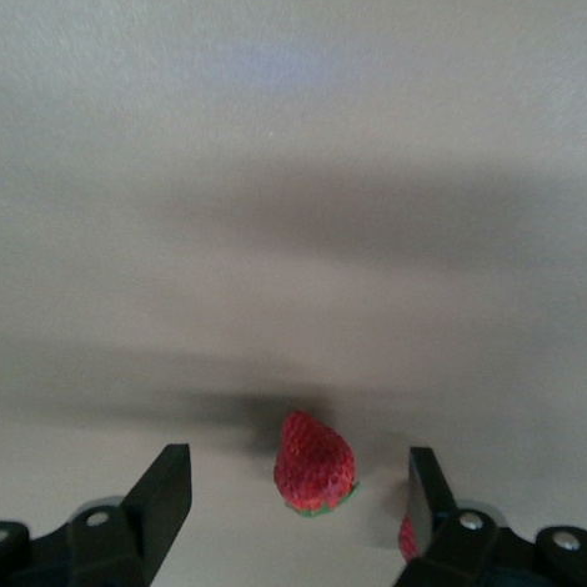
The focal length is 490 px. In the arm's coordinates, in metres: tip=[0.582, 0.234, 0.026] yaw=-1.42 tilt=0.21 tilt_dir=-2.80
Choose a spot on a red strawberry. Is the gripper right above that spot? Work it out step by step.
Red strawberry: at (314, 468)
Spot straight below the gripper: (303, 433)
Error right in the picture ≈ 0.004 m
Error up in the picture ≈ -0.009 m
Picture right, in the arm's axes = (cos(yaw), sin(yaw)) = (cos(-1.42), sin(-1.42)) = (0.150, -0.989)
Picture up, in the arm's axes = (-sin(yaw), cos(yaw)) = (0.989, 0.150)
Move = error right × picture right + error up × picture up = 0.004 × (0.150, -0.989) + (-0.009) × (0.989, 0.150) = (-0.008, -0.005) m
New position = tip + move = (0.582, 0.234) + (-0.008, -0.005) = (0.574, 0.229) m
Length of the move = √((-0.008)² + (-0.005)²) = 0.009 m
Lined up (within 0.02 m)? 0.009 < 0.02, so yes
